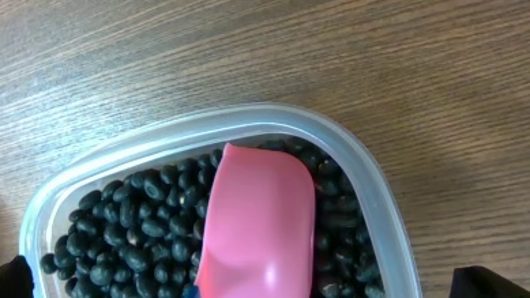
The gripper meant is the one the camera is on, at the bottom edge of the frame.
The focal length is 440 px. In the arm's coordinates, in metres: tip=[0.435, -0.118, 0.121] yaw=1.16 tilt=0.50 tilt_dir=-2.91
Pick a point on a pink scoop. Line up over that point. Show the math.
Pink scoop: pixel (255, 236)
Spot straight below the gripper: (313, 208)
Offset right in the image ≈ -0.017 m
Offset up in the image ≈ -0.007 m
Image right, in the arm's axes = (cos(yaw), sin(yaw)) = (cos(1.16), sin(1.16)) = (0.399, 0.917)
Image up, in the arm's axes = (-sin(yaw), cos(yaw)) = (-0.917, 0.399)
Move = offset right × image right + offset up × image up = -0.017 × (0.399, 0.917) + (-0.007) × (-0.917, 0.399) = (0.000, -0.018) m
New position = tip + move = (0.435, -0.118) + (0.000, -0.018) = (0.435, -0.136) m
Distance to move = √(0.000² + (-0.018)²) = 0.018 m
Already lined up (within 0.02 m)? 0.018 < 0.02, so yes
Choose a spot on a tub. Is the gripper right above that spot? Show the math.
Tub: pixel (399, 255)
Spot straight below the gripper: (313, 208)
Offset right in the image ≈ 0.033 m
Offset up in the image ≈ -0.010 m
Image right, in the arm's axes = (cos(yaw), sin(yaw)) = (cos(1.16), sin(1.16)) = (0.399, 0.917)
Image up, in the arm's axes = (-sin(yaw), cos(yaw)) = (-0.917, 0.399)
Move = offset right × image right + offset up × image up = 0.033 × (0.399, 0.917) + (-0.010) × (-0.917, 0.399) = (0.022, 0.026) m
New position = tip + move = (0.435, -0.118) + (0.022, 0.026) = (0.457, -0.092) m
Distance to move = √(0.022² + 0.026²) = 0.034 m
Lined up (within 0.02 m)? 0.034 ≥ 0.02, so no
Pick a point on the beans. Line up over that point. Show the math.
Beans: pixel (109, 245)
Spot straight below the gripper: (313, 208)
Offset right in the image ≈ -0.091 m
Offset up in the image ≈ -0.023 m
Image right, in the arm's axes = (cos(yaw), sin(yaw)) = (cos(1.16), sin(1.16)) = (0.399, 0.917)
Image up, in the arm's axes = (-sin(yaw), cos(yaw)) = (-0.917, 0.399)
Move = offset right × image right + offset up × image up = -0.091 × (0.399, 0.917) + (-0.023) × (-0.917, 0.399) = (-0.015, -0.093) m
New position = tip + move = (0.435, -0.118) + (-0.015, -0.093) = (0.420, -0.211) m
Distance to move = √((-0.015)² + (-0.093)²) = 0.094 m
Already lined up (within 0.02 m)? 0.094 ≥ 0.02, so no
